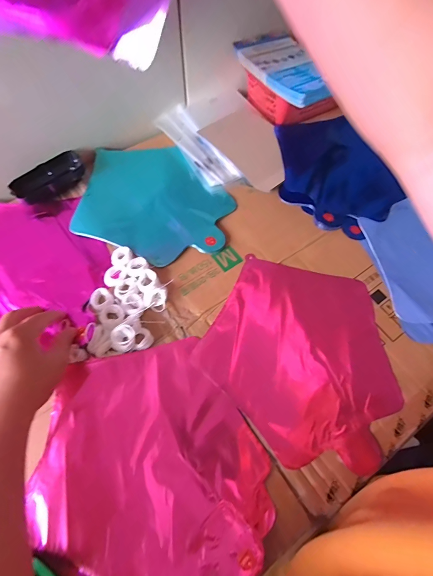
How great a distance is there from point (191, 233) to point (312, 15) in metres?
0.26

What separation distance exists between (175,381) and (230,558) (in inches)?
6.58

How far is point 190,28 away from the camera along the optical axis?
0.51 m

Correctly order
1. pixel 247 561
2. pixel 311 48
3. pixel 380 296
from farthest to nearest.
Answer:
pixel 380 296, pixel 247 561, pixel 311 48

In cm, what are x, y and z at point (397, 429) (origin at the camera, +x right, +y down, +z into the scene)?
(20.4, 15.9, 32.6)

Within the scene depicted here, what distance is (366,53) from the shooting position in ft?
0.61

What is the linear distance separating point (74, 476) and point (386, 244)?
0.48m

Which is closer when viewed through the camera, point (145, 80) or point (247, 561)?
point (247, 561)

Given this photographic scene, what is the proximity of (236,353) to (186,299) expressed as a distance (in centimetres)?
9.4

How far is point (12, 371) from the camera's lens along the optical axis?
26.1 cm

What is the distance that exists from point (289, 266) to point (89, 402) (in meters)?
0.30

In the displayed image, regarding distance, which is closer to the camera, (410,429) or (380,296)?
(410,429)

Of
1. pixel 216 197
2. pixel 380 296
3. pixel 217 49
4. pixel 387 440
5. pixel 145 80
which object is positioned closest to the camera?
pixel 387 440

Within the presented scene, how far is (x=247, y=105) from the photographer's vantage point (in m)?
0.57

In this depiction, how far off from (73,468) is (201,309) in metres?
0.22

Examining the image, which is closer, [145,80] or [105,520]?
[105,520]

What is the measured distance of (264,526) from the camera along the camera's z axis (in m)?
0.28

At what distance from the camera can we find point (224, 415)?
32.3cm

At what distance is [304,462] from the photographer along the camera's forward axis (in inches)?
12.18

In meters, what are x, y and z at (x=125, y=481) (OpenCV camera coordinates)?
(-0.092, 0.197, 0.296)

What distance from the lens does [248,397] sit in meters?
0.34

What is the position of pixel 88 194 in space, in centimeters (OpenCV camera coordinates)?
(-20.0, -14.6, 45.5)

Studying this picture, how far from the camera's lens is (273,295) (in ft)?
1.26
